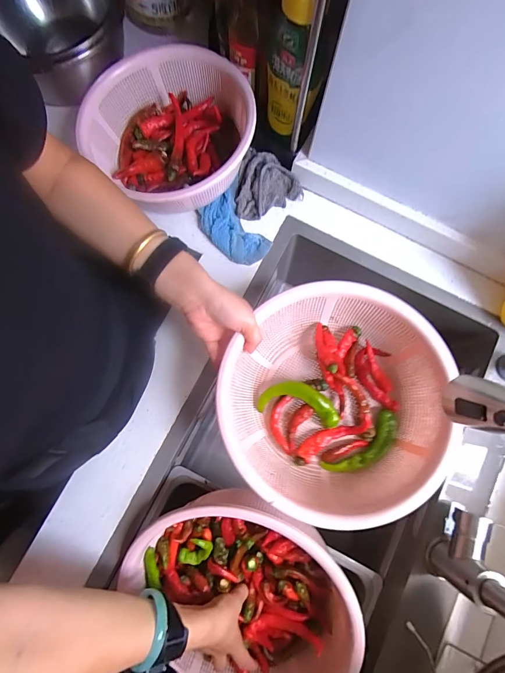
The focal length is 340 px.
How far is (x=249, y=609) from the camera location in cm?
49.6

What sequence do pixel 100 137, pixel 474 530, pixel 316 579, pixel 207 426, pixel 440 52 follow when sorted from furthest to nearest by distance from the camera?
1. pixel 207 426
2. pixel 100 137
3. pixel 316 579
4. pixel 474 530
5. pixel 440 52

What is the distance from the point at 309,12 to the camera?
369 mm

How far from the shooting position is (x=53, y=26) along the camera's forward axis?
590 millimetres

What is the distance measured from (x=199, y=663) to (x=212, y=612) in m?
0.16

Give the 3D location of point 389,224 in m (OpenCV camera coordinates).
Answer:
(0.218, -0.179, 0.541)

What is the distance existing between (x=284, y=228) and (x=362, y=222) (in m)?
0.13

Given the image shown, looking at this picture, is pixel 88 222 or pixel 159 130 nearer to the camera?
pixel 88 222

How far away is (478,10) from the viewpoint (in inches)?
11.46

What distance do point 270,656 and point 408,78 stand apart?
77.9cm

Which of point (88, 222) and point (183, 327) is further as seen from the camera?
point (183, 327)

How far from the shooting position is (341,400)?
18.44 inches

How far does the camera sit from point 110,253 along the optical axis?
37.3 cm

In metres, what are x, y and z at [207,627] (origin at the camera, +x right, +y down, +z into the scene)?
(-0.054, 0.349, 0.408)

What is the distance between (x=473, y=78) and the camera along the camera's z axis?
363 millimetres

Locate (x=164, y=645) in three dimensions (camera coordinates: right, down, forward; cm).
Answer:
(-9.5, 33.3, 36.7)

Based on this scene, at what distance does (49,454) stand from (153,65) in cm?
55.2

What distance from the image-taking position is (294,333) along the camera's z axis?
0.51m

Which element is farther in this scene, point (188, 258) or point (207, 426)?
point (207, 426)

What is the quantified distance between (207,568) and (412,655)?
11.21 inches

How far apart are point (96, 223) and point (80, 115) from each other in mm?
266

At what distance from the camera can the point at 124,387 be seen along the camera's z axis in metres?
0.41

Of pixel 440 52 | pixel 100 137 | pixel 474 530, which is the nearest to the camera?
pixel 440 52
